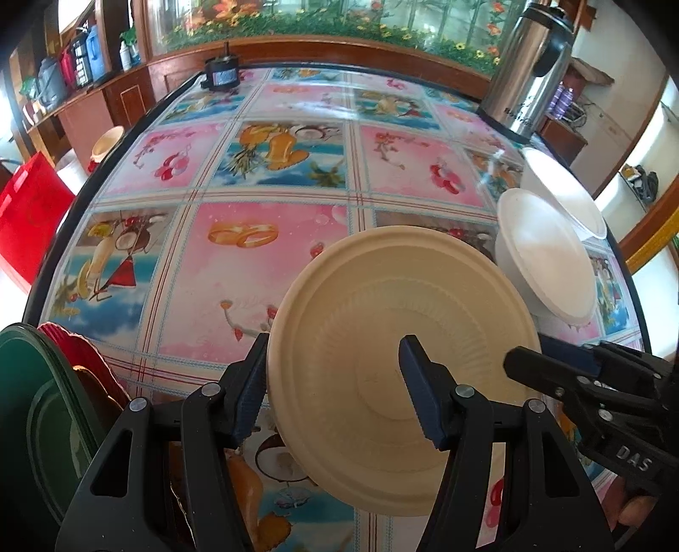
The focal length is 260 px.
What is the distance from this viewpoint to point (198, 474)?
0.042 metres

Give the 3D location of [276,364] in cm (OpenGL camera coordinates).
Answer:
(-2.3, -3.3, -9.5)

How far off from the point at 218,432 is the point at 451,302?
0.134m

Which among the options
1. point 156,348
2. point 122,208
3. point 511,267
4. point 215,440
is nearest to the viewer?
point 215,440

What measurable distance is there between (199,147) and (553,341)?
0.358m

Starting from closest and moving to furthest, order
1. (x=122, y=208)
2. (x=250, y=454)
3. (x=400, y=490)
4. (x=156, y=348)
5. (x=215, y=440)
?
(x=215, y=440), (x=400, y=490), (x=250, y=454), (x=156, y=348), (x=122, y=208)

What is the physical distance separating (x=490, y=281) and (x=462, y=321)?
0.096 feet

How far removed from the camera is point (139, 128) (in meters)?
0.256

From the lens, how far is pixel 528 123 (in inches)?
12.76

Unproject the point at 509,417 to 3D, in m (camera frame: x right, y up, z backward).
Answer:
(0.056, -0.045, -0.062)

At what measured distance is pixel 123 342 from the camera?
0.427ft

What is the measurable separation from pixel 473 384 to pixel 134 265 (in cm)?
25.0

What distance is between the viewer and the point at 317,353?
12.1 centimetres

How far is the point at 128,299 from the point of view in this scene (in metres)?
0.145

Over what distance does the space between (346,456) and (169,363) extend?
115 millimetres

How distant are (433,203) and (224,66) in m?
0.386

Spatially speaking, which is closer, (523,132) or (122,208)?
(122,208)

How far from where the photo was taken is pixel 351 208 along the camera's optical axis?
0.206m

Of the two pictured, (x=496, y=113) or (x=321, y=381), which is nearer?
(x=321, y=381)

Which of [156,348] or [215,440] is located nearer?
[215,440]

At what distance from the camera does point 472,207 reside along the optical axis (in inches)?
9.00

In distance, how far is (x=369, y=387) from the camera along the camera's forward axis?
5.06 inches

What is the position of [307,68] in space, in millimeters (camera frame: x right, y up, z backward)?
(-57, 403, -383)
